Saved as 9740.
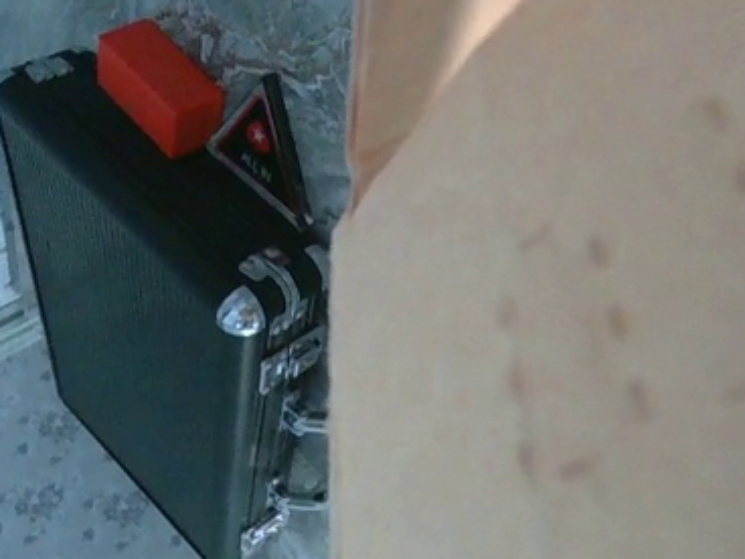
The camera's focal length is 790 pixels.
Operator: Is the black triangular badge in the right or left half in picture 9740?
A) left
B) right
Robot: A
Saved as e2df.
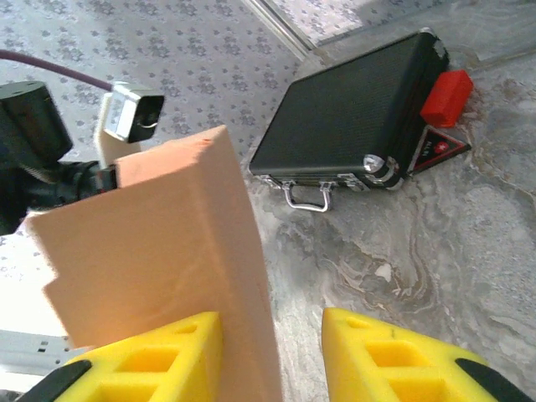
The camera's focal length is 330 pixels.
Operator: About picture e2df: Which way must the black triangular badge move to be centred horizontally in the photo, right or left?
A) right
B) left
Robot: B
